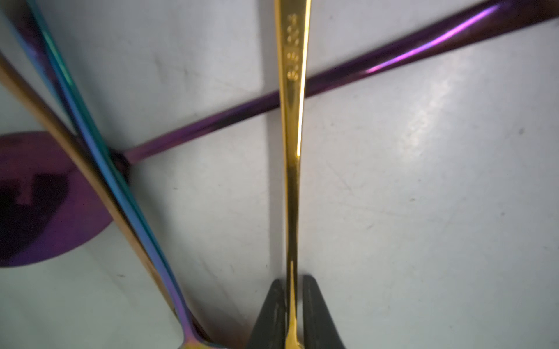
sensor-to-gold spoon at x=293, y=120 distance	6 cm
estimated depth of the surface at x=86, y=235	7 cm
dist the gold spoon at x=293, y=120 to the surface at x=209, y=260	7 cm
Euclidean the surface at x=358, y=286–the surface at x=86, y=235	11 cm
the surface at x=458, y=281 distance from lens	9 cm
